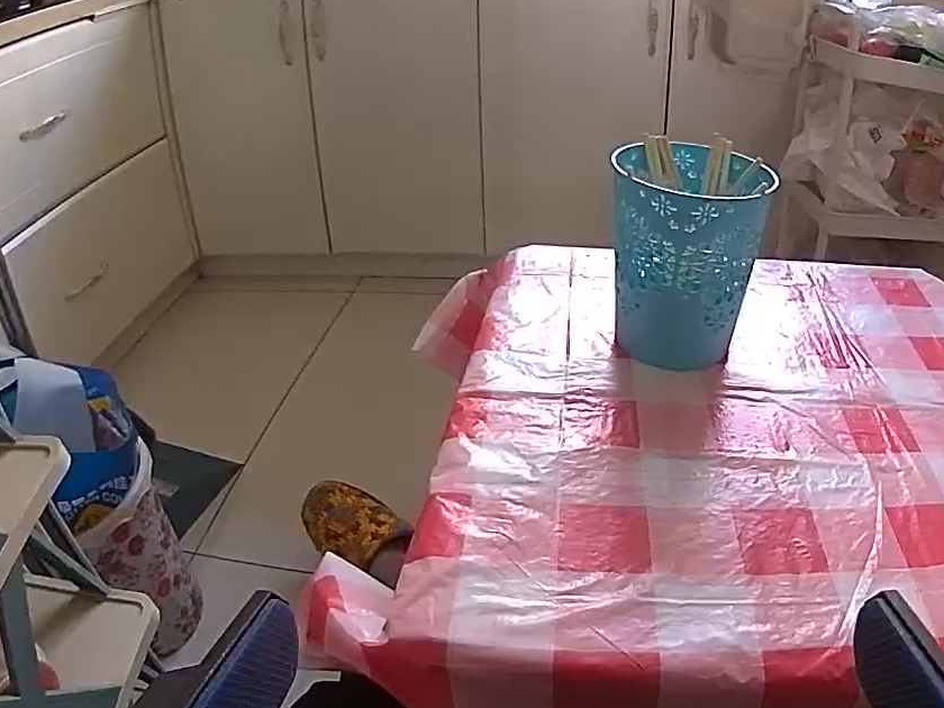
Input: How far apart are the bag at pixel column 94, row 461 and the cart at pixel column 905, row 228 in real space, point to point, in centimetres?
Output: 125.5 cm
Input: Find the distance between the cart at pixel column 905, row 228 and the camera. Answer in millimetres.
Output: 1101 mm
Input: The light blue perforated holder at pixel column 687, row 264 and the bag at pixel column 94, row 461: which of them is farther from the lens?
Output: the bag
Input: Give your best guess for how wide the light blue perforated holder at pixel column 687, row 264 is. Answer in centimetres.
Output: 11.1 cm
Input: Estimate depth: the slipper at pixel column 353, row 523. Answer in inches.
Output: 33.8 in
